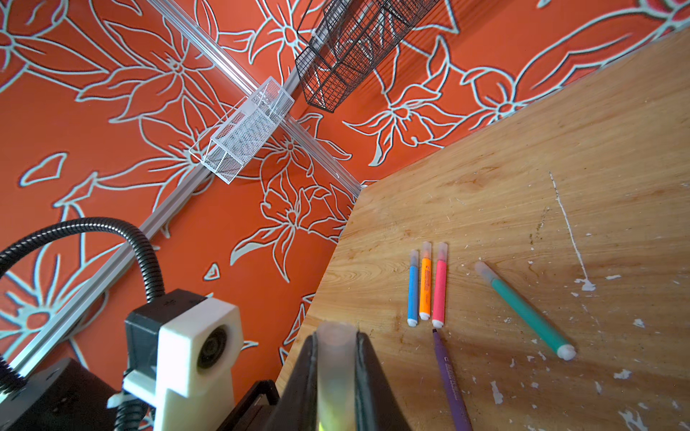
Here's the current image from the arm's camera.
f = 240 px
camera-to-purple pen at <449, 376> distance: 285 mm
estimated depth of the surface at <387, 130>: 690 mm
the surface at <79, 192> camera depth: 495 mm
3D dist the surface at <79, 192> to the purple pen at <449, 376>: 728 mm
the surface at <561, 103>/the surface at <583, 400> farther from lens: the surface at <561, 103>
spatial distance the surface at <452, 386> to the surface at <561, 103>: 458 mm
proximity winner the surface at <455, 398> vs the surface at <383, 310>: the surface at <455, 398>
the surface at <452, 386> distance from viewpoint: 277 mm
